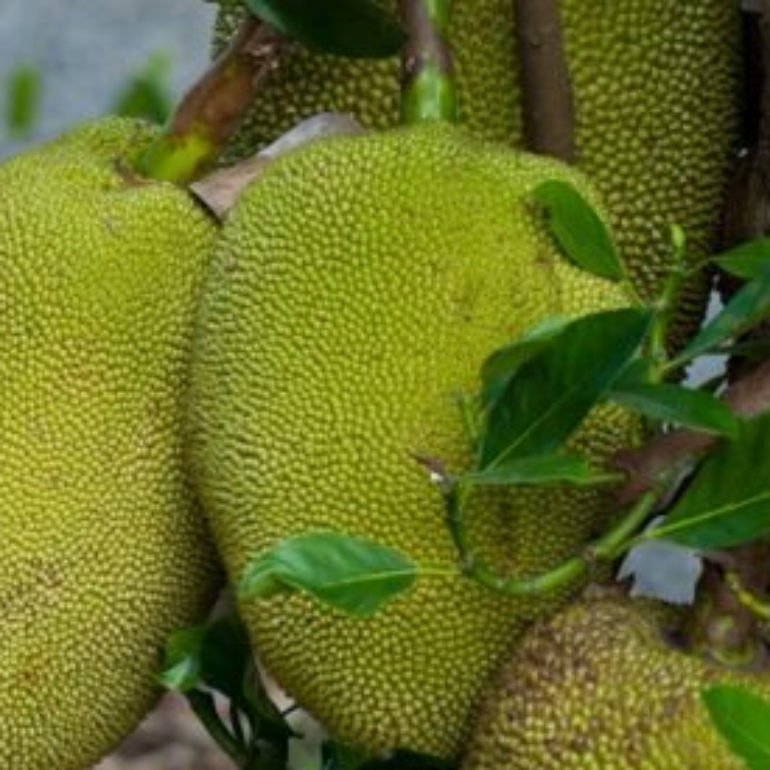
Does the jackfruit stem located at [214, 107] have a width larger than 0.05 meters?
No.
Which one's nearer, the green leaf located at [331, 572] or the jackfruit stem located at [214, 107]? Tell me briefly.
The green leaf, it seems.
